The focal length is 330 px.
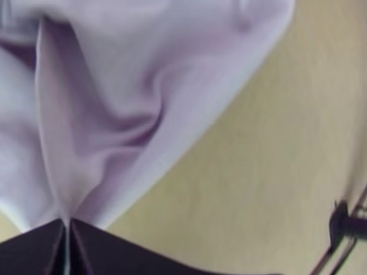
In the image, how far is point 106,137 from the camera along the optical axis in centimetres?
18.6

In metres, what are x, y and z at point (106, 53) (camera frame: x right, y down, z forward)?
(-0.044, -0.051, 0.187)

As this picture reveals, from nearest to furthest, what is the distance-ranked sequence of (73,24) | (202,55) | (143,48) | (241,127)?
(73,24) < (143,48) < (202,55) < (241,127)

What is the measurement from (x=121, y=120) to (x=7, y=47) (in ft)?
0.262

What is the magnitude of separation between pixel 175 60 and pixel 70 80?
3.02 inches

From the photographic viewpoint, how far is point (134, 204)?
0.211 m

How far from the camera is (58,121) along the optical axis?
0.550 feet

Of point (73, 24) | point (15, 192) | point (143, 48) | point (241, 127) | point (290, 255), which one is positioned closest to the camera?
point (15, 192)

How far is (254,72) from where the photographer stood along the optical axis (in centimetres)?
28.4

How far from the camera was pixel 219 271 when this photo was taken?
10.09 inches

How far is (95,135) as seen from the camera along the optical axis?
0.182 metres

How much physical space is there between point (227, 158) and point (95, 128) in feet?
0.389

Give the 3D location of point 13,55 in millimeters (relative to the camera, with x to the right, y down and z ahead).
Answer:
(-91, -47, 157)

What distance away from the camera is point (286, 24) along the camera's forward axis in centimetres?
32.7

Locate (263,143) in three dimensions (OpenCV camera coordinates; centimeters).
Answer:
(7.3, 0.5, 28.8)

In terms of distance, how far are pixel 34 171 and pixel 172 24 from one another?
136mm

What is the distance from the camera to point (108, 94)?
18.9cm

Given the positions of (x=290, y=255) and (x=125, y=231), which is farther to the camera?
(x=290, y=255)

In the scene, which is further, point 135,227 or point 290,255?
point 290,255

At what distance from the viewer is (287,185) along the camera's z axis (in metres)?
0.309

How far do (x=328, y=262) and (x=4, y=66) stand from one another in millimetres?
418

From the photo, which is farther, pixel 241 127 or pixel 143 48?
pixel 241 127

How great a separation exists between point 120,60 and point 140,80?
0.059 ft
